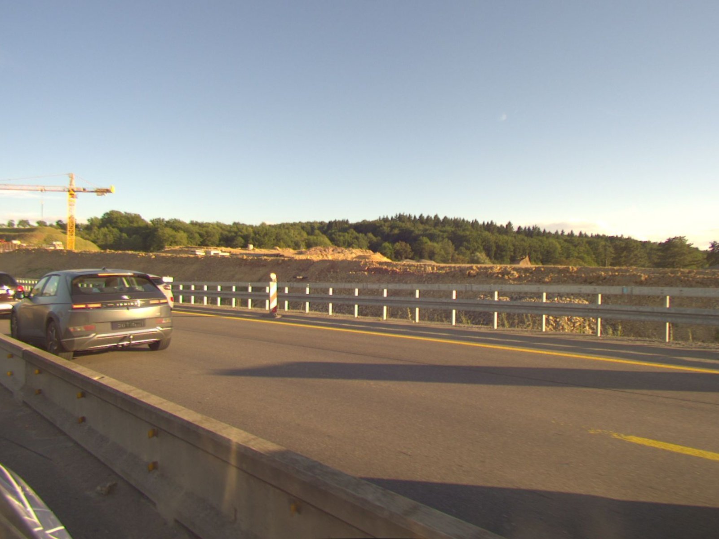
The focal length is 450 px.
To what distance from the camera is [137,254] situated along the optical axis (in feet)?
179

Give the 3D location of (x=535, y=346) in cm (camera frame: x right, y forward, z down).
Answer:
(348, 877, 148)

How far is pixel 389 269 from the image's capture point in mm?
25603

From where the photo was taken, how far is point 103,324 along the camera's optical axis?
6.80 metres

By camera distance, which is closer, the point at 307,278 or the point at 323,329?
the point at 323,329

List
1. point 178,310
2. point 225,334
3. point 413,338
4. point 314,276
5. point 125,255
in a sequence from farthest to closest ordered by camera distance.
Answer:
point 125,255 → point 314,276 → point 225,334 → point 413,338 → point 178,310

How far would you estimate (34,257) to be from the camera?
265 feet

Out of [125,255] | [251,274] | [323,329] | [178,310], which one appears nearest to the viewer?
[178,310]

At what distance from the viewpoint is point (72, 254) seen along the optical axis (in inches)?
2834

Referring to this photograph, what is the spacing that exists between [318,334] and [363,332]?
1.15 m

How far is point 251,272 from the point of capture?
3371 cm

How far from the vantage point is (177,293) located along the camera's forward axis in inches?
306

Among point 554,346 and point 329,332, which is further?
point 329,332

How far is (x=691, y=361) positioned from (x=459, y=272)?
14.5 metres

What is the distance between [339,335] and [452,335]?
2694 millimetres

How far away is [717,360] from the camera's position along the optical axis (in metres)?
7.04

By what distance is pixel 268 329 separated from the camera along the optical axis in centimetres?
1221

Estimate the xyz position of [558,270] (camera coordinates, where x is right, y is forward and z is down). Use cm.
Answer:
(863, 1922, 5)

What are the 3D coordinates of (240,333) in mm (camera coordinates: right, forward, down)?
(-3072, 11697, 1602)

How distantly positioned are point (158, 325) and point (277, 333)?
404 cm

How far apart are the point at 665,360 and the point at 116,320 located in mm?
8656

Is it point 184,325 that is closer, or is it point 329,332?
point 184,325

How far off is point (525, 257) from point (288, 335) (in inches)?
1144
